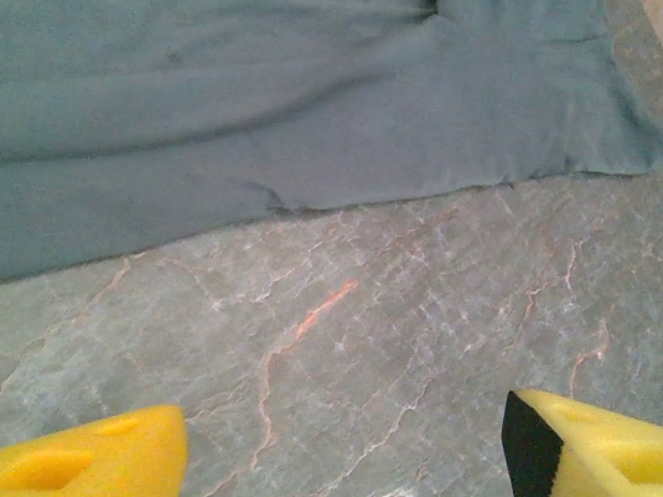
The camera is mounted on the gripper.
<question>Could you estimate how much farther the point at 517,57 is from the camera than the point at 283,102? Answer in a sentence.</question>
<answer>It's 4.9 inches deeper.</answer>
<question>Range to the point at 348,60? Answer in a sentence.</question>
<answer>It's about 14.2 inches away.</answer>
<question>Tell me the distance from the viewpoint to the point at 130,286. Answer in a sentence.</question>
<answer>I'd estimate 10.1 inches.</answer>
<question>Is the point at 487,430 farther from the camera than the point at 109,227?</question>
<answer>Yes</answer>
